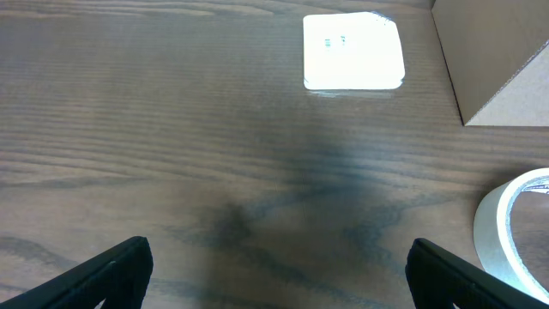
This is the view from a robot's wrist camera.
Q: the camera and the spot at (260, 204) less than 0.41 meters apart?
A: Yep.
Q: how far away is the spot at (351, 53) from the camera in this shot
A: Maybe 0.24 meters.
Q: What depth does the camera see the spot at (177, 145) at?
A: 0.22 meters.
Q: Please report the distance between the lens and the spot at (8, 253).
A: The depth is 0.19 meters.
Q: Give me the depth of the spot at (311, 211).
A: I'd estimate 0.19 meters.
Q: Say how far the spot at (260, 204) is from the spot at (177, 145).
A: About 0.08 meters apart.
